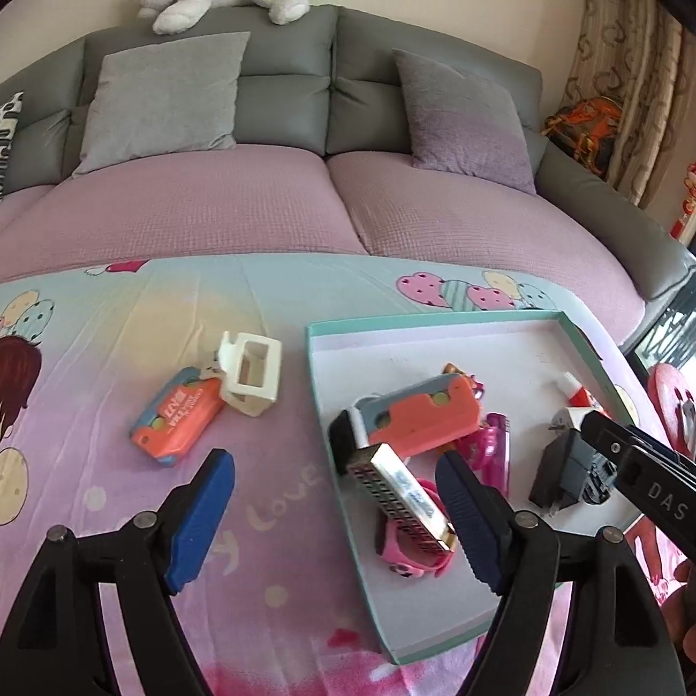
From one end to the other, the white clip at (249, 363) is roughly 55 millimetres.
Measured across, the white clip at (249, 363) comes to 37 millimetres.
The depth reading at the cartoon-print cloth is 146 millimetres.
